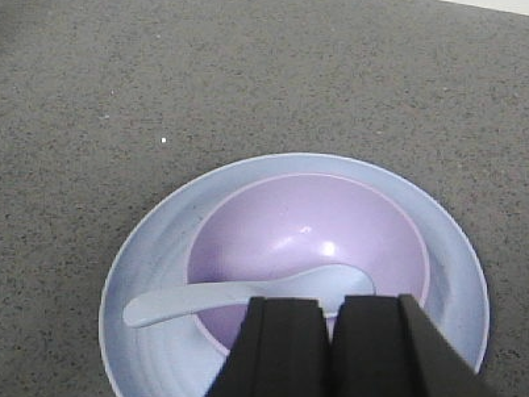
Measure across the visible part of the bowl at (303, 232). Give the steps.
True span ~ 12.6 cm
Edges: (202, 222), (424, 244)
Apparent span = sqrt((424 - 202)**2 + (244 - 222)**2) = 223 px
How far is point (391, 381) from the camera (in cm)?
9.3
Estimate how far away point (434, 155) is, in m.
0.497
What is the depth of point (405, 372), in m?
0.095
